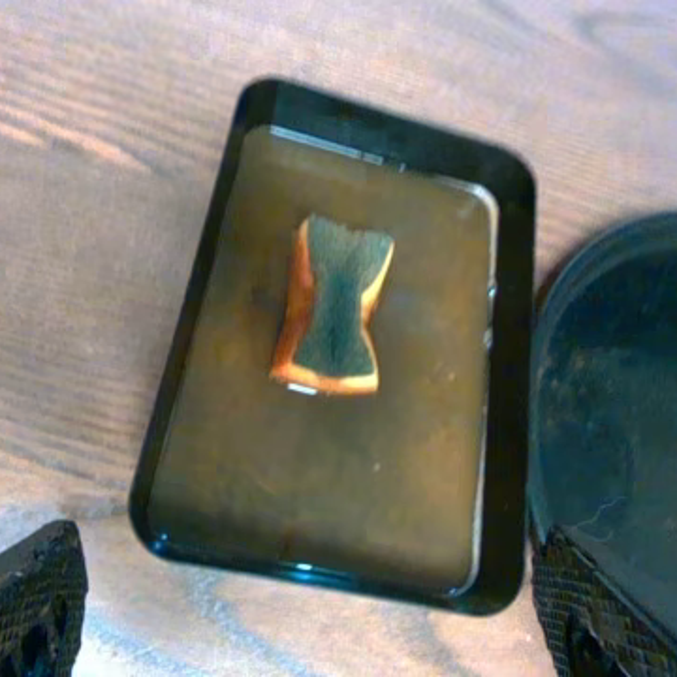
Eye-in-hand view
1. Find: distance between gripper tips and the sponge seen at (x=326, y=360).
The fingertips are 21.8 cm from the sponge seen at (x=326, y=360).
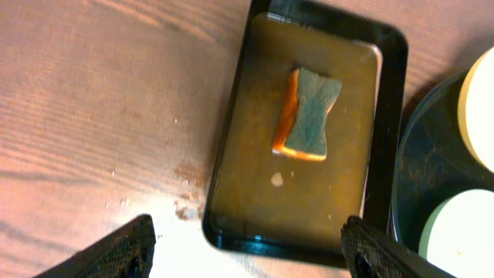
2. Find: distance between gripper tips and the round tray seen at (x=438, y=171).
The fingertips are 32.7 cm from the round tray seen at (x=438, y=171).
